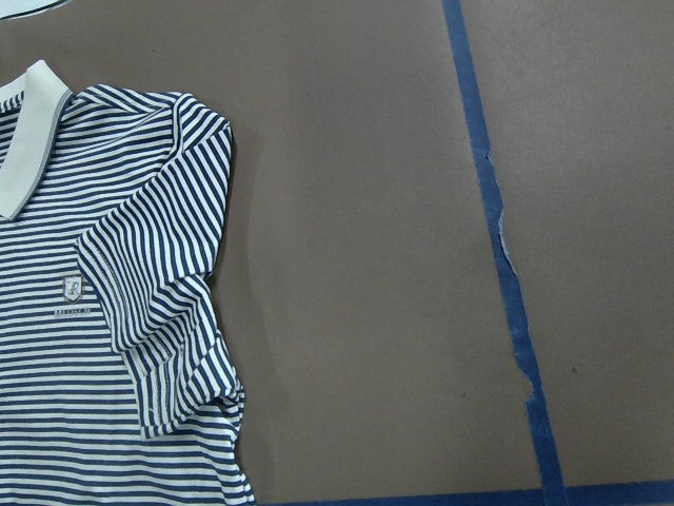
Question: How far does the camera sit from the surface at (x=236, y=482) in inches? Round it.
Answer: 11

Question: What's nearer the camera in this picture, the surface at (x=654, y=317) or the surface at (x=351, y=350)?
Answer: surface at (x=654, y=317)

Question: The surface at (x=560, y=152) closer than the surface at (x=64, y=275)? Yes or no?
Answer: Yes

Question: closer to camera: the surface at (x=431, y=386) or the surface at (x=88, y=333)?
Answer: surface at (x=431, y=386)

